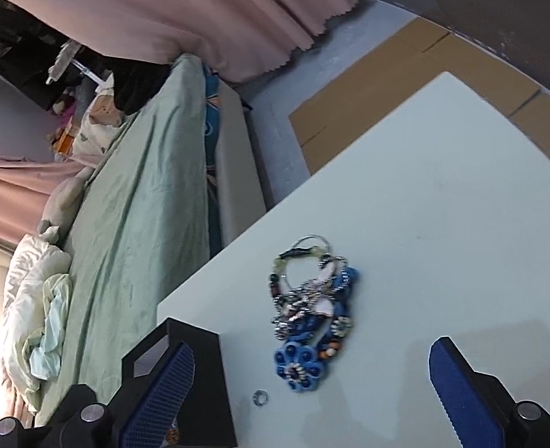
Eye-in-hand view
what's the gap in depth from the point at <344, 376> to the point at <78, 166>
The point at <78, 166> is 1538 millimeters farther back.
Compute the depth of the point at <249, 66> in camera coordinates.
I'd say 1571 millimeters.
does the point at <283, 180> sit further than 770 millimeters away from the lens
yes
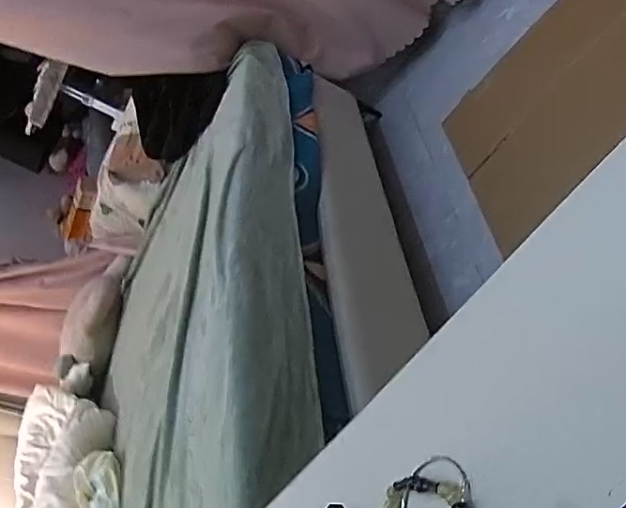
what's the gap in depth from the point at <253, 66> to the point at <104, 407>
The point at <104, 407> is 311 millimeters farther back.
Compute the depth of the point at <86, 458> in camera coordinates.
I'd say 1154 millimeters.
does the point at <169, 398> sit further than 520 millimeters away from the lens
yes
